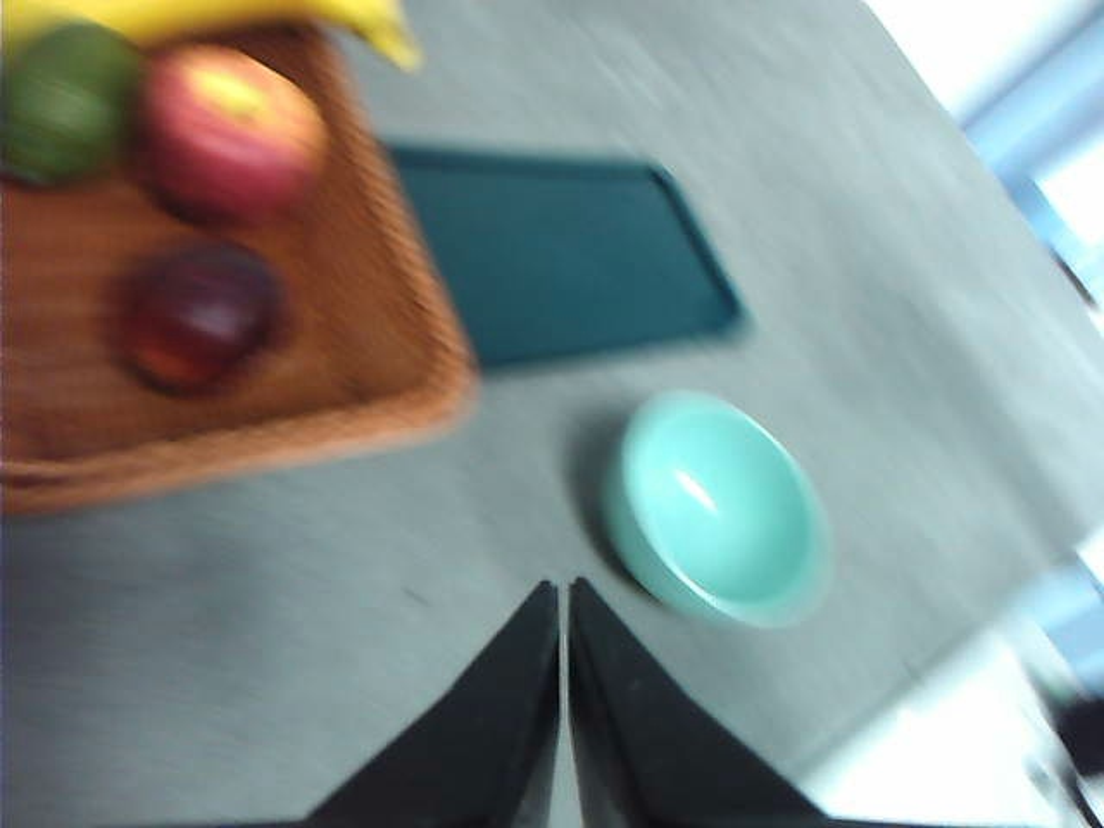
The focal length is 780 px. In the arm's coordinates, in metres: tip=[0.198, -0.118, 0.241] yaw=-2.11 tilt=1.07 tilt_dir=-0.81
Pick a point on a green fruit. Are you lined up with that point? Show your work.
Green fruit: pixel (71, 85)
Spot straight below the gripper: below the image
Offset right in the image ≈ -0.156 m
Offset up in the image ≈ 0.247 m
Image right, in the arm's axes = (cos(yaw), sin(yaw)) = (cos(-2.11), sin(-2.11)) = (-0.513, -0.858)
Image up, in the arm's axes = (-sin(yaw), cos(yaw)) = (0.858, -0.513)
Move = offset right * image right + offset up * image up = -0.156 * (-0.513, -0.858) + 0.247 * (0.858, -0.513) = (0.292, 0.007) m
Target = tip + move = (0.198, -0.118) + (0.292, 0.007) = (0.490, -0.111) m
Distance to move = sqrt(0.292^2 + 0.007^2) = 0.292 m
Lined up (within 0.02 m)? 0.292 >= 0.02, so no
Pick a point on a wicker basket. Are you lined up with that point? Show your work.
Wicker basket: pixel (370, 370)
Spot straight below the gripper: below the image
Offset right in the image ≈ -0.013 m
Offset up in the image ≈ 0.187 m
Image right, in the arm's axes = (cos(yaw), sin(yaw)) = (cos(-2.11), sin(-2.11)) = (-0.513, -0.858)
Image up, in the arm's axes = (-sin(yaw), cos(yaw)) = (0.858, -0.513)
Move = offset right * image right + offset up * image up = -0.013 * (-0.513, -0.858) + 0.187 * (0.858, -0.513) = (0.167, -0.085) m
Target = tip + move = (0.198, -0.118) + (0.167, -0.085) = (0.365, -0.203) m
Distance to move = sqrt(0.167^2 + (-0.085)^2) = 0.187 m
Lined up (within 0.02 m)? 0.187 >= 0.02, so no
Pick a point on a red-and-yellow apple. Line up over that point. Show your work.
Red-and-yellow apple: pixel (235, 137)
Spot straight below the gripper: below the image
Offset right in the image ≈ -0.092 m
Offset up in the image ≈ 0.241 m
Image right, in the arm's axes = (cos(yaw), sin(yaw)) = (cos(-2.11), sin(-2.11)) = (-0.513, -0.858)
Image up, in the arm's axes = (-sin(yaw), cos(yaw)) = (0.858, -0.513)
Move = offset right * image right + offset up * image up = -0.092 * (-0.513, -0.858) + 0.241 * (0.858, -0.513) = (0.254, -0.045) m
Target = tip + move = (0.198, -0.118) + (0.254, -0.045) = (0.452, -0.163) m
Distance to move = sqrt(0.254^2 + (-0.045)^2) = 0.258 m
Lined up before moving (within 0.02 m)? 0.258 >= 0.02, so no
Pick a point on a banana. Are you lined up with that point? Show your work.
Banana: pixel (388, 35)
Spot straight below the gripper: below the image
Offset right in the image ≈ -0.044 m
Offset up in the image ≈ 0.315 m
Image right, in the arm's axes = (cos(yaw), sin(yaw)) = (cos(-2.11), sin(-2.11)) = (-0.513, -0.858)
Image up, in the arm's axes = (-sin(yaw), cos(yaw)) = (0.858, -0.513)
Move = offset right * image right + offset up * image up = -0.044 * (-0.513, -0.858) + 0.315 * (0.858, -0.513) = (0.293, -0.124) m
Target = tip + move = (0.198, -0.118) + (0.293, -0.124) = (0.491, -0.242) m
Distance to move = sqrt(0.293^2 + (-0.124)^2) = 0.318 m
Lined up (within 0.02 m)? 0.318 >= 0.02, so no
